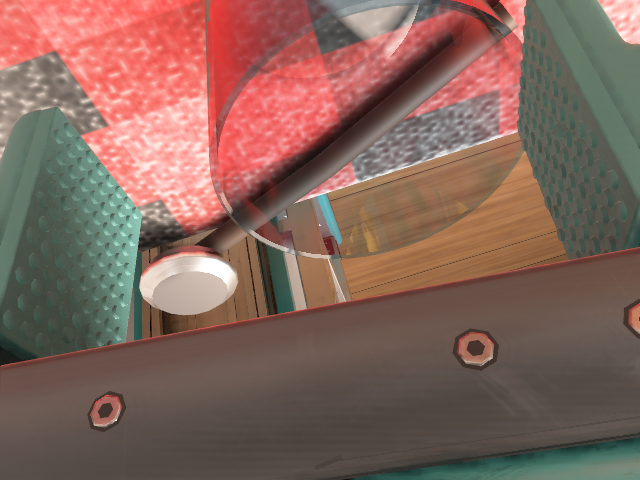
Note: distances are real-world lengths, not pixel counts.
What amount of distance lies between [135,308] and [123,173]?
0.579 meters

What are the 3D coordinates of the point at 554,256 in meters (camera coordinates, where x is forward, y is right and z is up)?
(1.774, 0.717, -0.050)

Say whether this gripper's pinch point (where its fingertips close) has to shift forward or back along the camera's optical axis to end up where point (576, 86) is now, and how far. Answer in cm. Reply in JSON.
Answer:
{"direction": "back", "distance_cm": 3.7}

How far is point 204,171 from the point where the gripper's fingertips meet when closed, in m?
0.150

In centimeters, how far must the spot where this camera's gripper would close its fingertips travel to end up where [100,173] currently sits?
4.7

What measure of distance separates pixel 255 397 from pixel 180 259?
0.225 metres

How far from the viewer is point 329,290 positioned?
0.749 m

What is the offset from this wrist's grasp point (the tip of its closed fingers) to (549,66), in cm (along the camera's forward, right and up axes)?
(-2.7, 4.4, 0.3)

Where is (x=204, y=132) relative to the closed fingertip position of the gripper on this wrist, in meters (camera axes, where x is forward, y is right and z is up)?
(0.124, -0.046, 0.020)

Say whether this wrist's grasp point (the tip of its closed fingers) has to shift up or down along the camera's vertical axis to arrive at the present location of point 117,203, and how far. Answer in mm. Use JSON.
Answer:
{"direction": "down", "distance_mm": 18}

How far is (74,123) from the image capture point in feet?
0.776

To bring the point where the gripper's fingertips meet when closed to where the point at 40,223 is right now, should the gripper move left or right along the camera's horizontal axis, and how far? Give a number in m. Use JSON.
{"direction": "left", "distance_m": 0.047}

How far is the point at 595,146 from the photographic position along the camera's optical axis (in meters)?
0.088

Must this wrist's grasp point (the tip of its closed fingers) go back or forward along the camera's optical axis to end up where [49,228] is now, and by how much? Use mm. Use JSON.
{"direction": "back", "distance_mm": 21}

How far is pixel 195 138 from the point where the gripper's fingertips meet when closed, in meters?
0.137

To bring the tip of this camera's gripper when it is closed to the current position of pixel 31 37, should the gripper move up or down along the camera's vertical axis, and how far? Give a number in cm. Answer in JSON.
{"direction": "up", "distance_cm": 4.5}

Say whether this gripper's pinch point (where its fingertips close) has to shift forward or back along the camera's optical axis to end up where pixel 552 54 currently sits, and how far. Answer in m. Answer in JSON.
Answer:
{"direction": "back", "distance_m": 0.029}

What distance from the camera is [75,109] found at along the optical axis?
0.232 metres

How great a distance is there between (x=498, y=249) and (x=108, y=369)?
1.701m

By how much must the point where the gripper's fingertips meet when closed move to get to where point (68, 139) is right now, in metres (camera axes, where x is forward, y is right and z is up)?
(-0.007, -0.049, -0.006)
